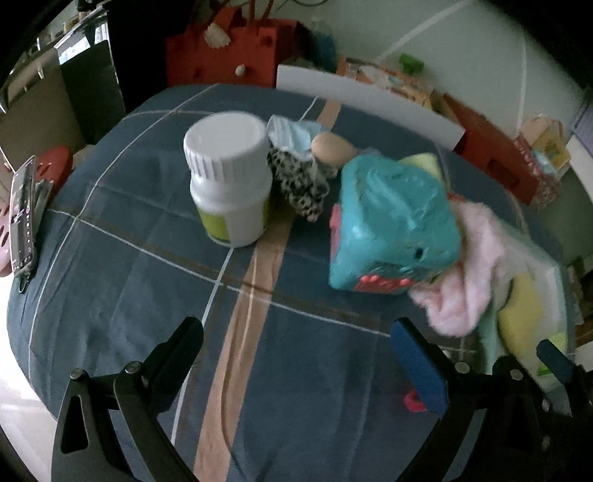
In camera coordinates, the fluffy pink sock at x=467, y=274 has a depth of 6 inches.
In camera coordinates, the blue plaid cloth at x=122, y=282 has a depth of 6 inches.
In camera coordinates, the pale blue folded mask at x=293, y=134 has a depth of 9 inches.
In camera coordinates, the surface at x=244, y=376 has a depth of 6 inches.
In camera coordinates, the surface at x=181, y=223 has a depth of 7 inches.
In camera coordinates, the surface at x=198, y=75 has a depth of 14 inches.
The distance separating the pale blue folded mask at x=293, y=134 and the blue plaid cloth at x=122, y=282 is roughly 9 inches.
